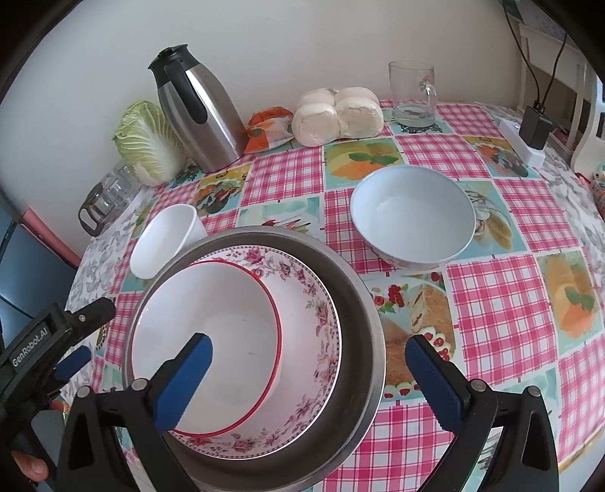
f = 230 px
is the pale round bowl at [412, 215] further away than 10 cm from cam Yep.
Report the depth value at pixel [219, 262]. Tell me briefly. The camera is separated from pixel [219, 262] by 15 cm.
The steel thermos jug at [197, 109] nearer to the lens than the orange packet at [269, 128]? Yep.
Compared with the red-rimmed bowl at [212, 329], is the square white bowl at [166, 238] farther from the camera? Yep.
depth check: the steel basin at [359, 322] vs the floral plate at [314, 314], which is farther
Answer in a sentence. Between the steel basin at [359, 322] and the floral plate at [314, 314], the more distant from the lens is the floral plate.
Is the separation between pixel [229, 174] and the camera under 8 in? Nope.
